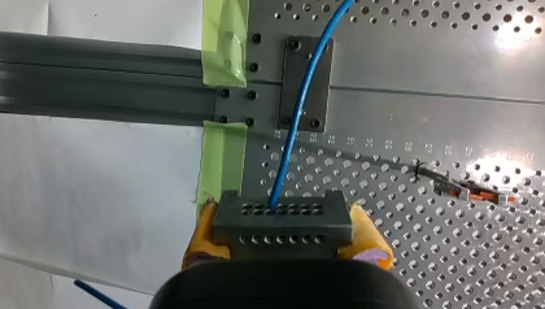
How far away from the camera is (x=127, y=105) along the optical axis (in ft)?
1.509

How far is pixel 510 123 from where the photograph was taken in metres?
0.398

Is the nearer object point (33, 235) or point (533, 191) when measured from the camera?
point (533, 191)

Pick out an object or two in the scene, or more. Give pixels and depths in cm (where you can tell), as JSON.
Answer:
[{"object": "blue cable", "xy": [293, 129]}, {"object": "matt grey connector", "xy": [282, 217]}, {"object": "matt white sheet", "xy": [96, 187], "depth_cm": 46.8}]

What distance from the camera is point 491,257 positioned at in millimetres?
408

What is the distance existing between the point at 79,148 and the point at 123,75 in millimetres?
101

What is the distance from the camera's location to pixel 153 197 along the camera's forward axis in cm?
45.6

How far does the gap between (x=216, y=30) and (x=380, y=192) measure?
250 millimetres

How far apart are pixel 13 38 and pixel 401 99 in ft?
1.497

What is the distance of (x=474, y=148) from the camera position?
404 mm

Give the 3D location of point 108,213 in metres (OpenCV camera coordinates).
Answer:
(-0.196, 0.071, 0.468)

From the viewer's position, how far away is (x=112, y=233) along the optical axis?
18.47 inches

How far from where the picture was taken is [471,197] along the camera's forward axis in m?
0.261

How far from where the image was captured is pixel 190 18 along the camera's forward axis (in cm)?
43.3

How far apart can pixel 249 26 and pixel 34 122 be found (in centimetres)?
28.2

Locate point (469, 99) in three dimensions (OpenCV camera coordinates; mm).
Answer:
(201, -56, 402)

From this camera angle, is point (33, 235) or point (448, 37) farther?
point (33, 235)
